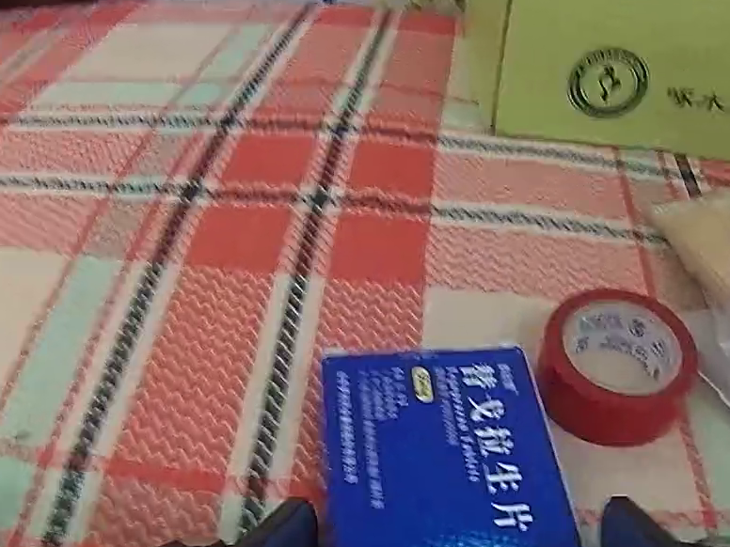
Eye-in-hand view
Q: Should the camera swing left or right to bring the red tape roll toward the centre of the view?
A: right
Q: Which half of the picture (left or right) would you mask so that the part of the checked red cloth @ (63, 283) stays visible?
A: right
